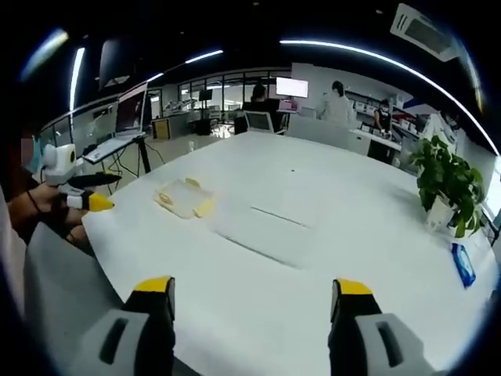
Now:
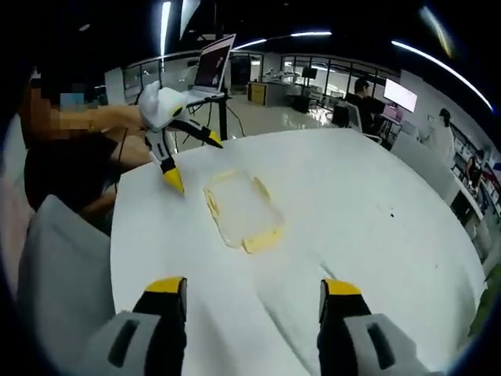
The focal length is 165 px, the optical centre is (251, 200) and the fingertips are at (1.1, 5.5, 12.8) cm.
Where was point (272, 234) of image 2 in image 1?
[209, 202]
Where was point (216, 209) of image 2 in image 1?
[169, 202]
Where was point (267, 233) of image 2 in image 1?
[206, 203]
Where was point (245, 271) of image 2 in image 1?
[202, 228]
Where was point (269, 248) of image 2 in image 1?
[212, 210]
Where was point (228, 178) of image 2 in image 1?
[169, 186]
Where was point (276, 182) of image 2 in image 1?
[205, 177]
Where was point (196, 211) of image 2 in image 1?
[154, 211]
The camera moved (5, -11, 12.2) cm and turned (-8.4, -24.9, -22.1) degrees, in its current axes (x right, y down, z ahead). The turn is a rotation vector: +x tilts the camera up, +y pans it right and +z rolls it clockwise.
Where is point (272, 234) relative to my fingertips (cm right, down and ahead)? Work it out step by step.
In image 1: (209, 202)
Lens distortion: small
Corrected for the turn = (209, 202) rotated by (8.4, 24.9, 22.1) degrees = (287, 176)
Parallax in y = 176 − 234 = -58 px
Pixels from centre = 176 − 200 = -24 px
Depth = (focal length × move down − pixels from centre × move ahead) / parallax = (165 × (-11) − (-24) × 12.2) / (-58) = (-1815 − (-292.8)) / (-58) = -1522.2 / (-58) = 26.2 cm
Right of the camera = (x − centre x) × depth / focal length = (272 − 251) × 26.2 / 165 = 3.3 cm
Down from the camera = (y − centre y) × depth / focal length = (234 − 200) × 26.2 / 165 = 5.4 cm
Offset = (right, down, depth) − fingertips = (3.3, 5.4, 26.2) − (1.1, 5.5, 12.8) = (2.2, -0.1, 13.4) cm
Is that point where the fingertips would close? no
